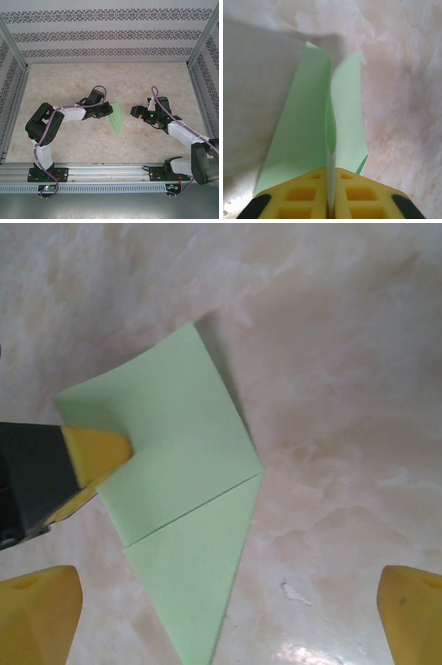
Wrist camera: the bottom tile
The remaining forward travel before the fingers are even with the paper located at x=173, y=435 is 5.2 inches.
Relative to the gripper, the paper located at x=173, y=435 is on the left.
